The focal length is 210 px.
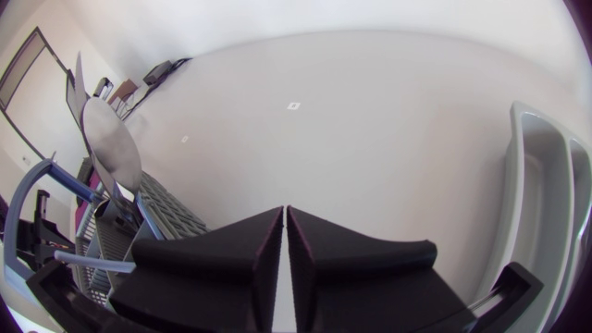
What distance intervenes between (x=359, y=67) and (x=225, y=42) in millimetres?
557

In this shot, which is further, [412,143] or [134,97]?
[134,97]

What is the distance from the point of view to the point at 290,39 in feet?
1.602

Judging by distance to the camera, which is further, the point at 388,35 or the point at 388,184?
the point at 388,35

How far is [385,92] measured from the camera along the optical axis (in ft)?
0.850

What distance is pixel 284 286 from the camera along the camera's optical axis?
0.549ft

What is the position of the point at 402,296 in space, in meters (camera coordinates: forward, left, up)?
(0.034, -0.026, -0.031)

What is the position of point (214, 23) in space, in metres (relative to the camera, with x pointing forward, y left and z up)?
(0.595, 0.255, 0.461)

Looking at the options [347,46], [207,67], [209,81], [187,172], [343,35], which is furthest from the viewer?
[207,67]

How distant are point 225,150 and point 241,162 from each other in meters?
0.049

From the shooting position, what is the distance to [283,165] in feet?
0.831

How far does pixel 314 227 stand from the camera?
0.214 ft

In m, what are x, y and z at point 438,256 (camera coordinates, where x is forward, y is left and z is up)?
(0.129, -0.128, -0.085)

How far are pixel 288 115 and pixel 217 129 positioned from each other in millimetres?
136

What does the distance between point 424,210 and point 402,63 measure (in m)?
0.241

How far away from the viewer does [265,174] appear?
0.842 feet

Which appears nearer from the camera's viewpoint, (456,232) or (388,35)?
(456,232)

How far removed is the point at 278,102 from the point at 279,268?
0.815 feet

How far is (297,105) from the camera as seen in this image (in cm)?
31.0

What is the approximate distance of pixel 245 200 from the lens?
0.803 feet

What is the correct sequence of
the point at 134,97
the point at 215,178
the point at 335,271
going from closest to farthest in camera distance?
1. the point at 335,271
2. the point at 215,178
3. the point at 134,97

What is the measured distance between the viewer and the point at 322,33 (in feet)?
1.451

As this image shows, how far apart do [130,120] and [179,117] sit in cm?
49.9
